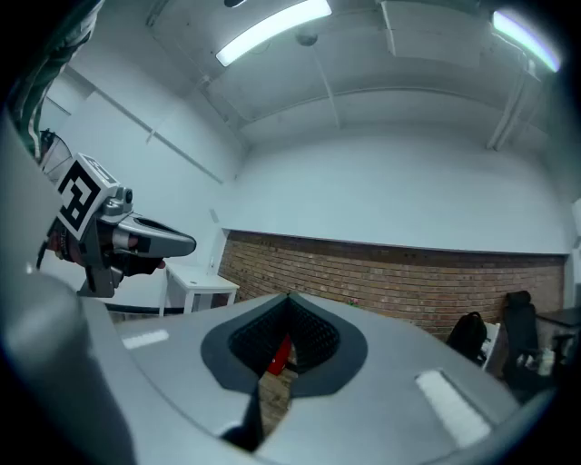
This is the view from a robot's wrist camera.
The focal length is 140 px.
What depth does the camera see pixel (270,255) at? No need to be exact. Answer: Estimated at 5 feet.
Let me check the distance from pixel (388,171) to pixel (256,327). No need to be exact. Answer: My estimate is 5 feet.
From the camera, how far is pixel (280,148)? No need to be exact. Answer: 7 feet from the camera.
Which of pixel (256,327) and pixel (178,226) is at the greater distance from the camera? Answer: I'd go with pixel (178,226).
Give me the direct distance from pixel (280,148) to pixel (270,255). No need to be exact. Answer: Around 5 feet.
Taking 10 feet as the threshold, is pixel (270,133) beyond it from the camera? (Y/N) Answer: N
